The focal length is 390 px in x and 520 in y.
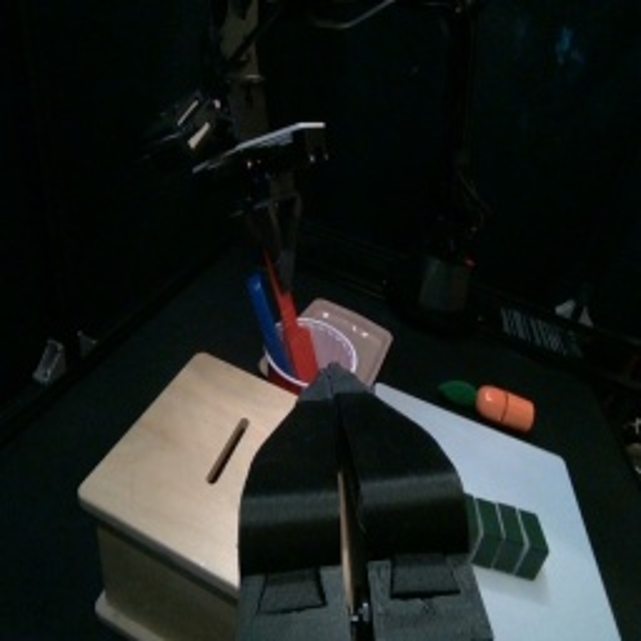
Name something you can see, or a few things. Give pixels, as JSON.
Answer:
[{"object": "blue toy knife", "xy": [261, 314]}, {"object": "red toy knife", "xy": [284, 309]}]

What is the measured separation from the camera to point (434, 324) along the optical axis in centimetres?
67.7
